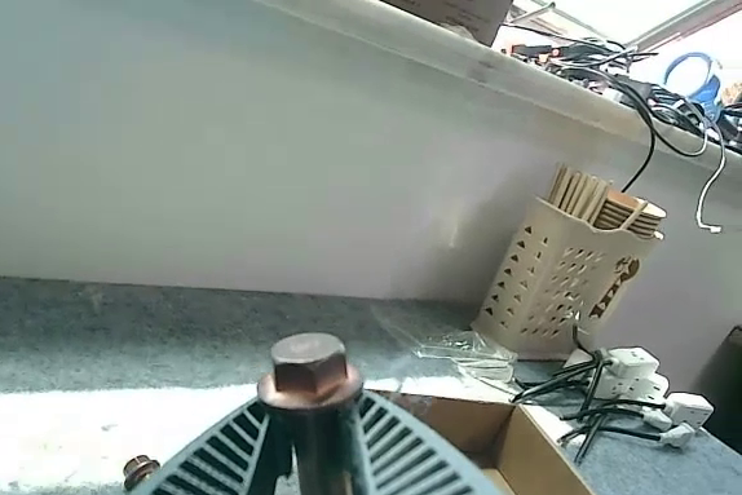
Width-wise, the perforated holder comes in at 12.1 centimetres.
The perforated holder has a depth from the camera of 57.6 centimetres.
